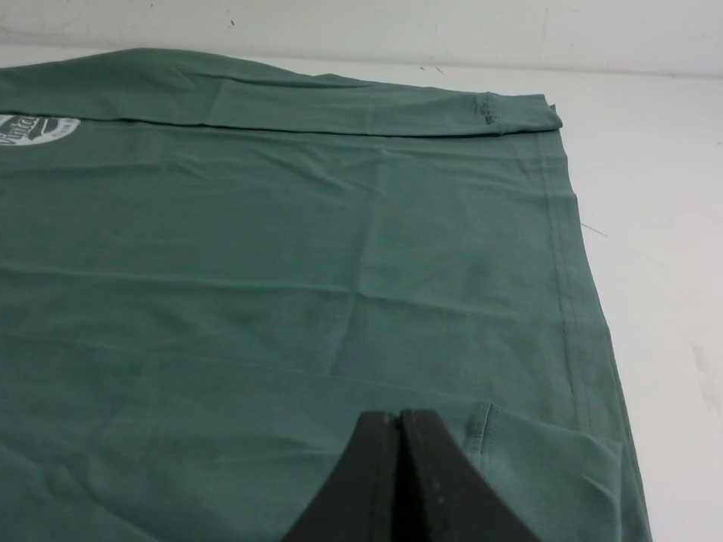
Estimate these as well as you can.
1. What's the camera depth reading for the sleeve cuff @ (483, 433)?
Somewhere near 304 mm.
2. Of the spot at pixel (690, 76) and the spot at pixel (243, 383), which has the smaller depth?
Pretty sure it's the spot at pixel (243, 383).
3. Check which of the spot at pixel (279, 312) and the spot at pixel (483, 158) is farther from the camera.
The spot at pixel (483, 158), I'd say.
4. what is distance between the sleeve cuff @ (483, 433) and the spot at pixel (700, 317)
I'd say 173 mm.
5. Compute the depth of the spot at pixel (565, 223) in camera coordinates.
It's 476 mm away.
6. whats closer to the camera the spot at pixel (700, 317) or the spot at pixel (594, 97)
The spot at pixel (700, 317) is closer to the camera.
